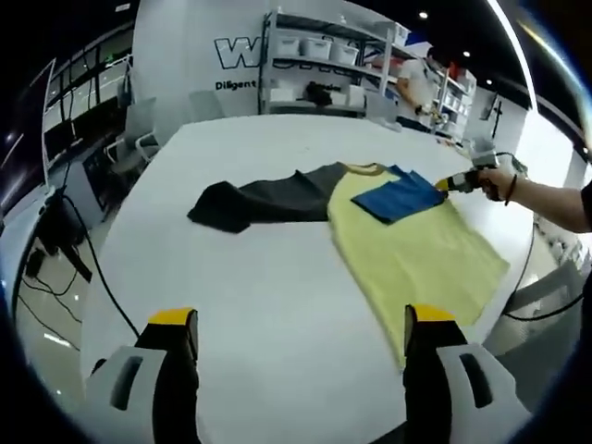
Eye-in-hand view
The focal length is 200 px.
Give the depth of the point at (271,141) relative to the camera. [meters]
Somewhere near 0.58 m.

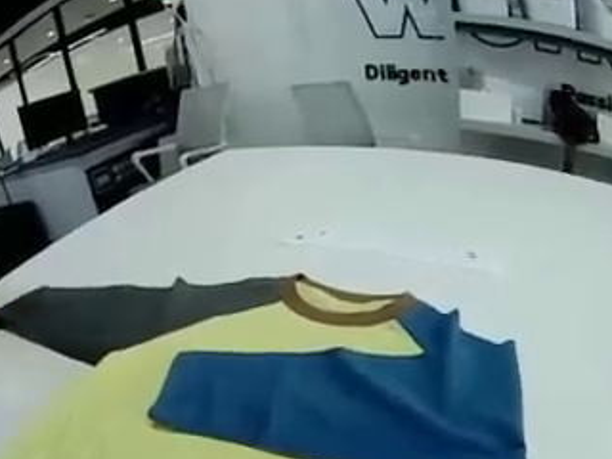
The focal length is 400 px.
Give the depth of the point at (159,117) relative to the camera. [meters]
Somewhere near 2.63 m.

